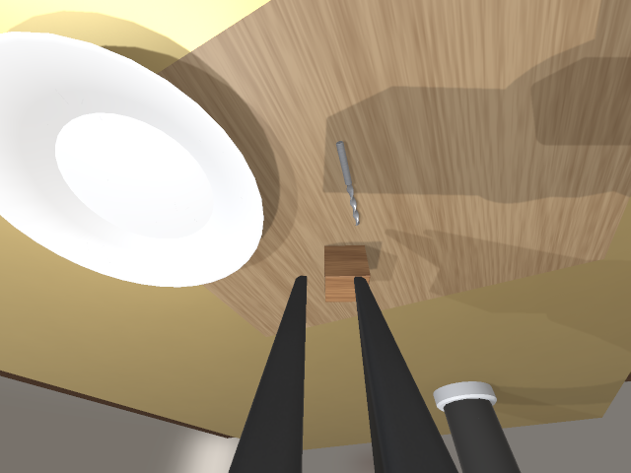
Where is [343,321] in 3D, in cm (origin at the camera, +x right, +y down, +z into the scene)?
(3.0, 9.2, 28.6)

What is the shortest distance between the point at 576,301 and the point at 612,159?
0.552ft

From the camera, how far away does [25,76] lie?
0.378 ft

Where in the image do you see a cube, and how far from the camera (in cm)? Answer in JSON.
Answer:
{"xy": [344, 271], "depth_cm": 18.7}

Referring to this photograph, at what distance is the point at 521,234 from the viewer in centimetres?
19.9

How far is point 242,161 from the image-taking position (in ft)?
0.443

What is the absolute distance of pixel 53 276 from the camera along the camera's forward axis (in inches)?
9.18

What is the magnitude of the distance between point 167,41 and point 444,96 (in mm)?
134

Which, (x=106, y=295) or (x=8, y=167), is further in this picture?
(x=106, y=295)

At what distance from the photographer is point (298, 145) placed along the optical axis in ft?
0.499

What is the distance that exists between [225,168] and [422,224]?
0.138m

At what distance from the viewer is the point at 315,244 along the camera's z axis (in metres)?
0.206

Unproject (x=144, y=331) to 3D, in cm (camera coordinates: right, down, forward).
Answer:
(-19.4, 10.8, 30.0)

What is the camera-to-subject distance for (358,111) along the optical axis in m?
0.140

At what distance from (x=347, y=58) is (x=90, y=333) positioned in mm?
380

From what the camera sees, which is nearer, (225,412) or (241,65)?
(241,65)

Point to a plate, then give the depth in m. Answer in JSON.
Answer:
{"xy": [119, 167], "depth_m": 0.157}

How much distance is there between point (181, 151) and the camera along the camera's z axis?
150mm
